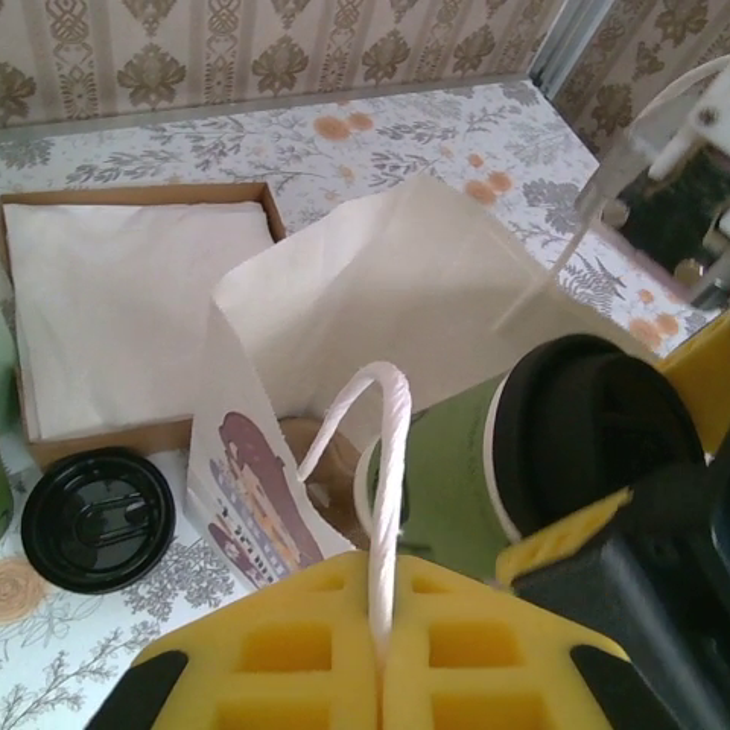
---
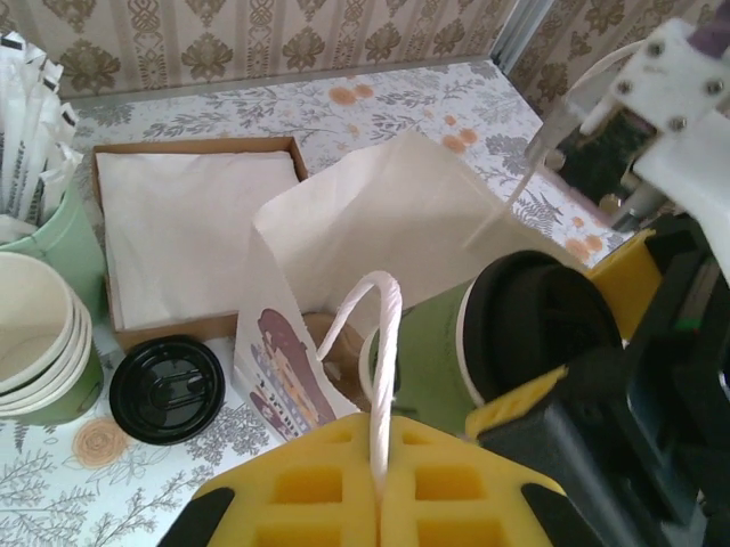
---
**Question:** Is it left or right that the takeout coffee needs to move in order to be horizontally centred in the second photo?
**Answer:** Left

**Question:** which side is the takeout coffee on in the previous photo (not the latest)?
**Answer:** Right

